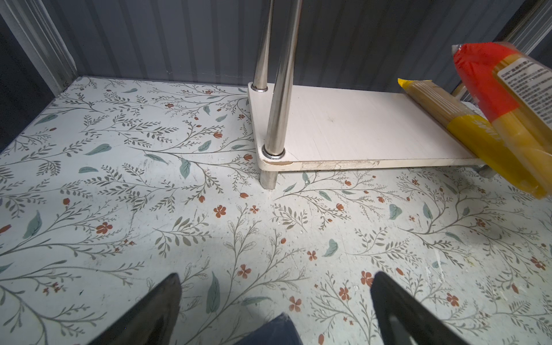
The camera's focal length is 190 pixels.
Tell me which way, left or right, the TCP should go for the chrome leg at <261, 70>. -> Left
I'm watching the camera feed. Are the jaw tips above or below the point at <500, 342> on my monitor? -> Above
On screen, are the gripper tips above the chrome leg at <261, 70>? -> No
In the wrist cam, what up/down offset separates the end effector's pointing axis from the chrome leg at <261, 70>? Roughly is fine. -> 9 cm up
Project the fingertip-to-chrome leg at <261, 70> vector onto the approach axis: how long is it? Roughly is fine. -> 30 cm
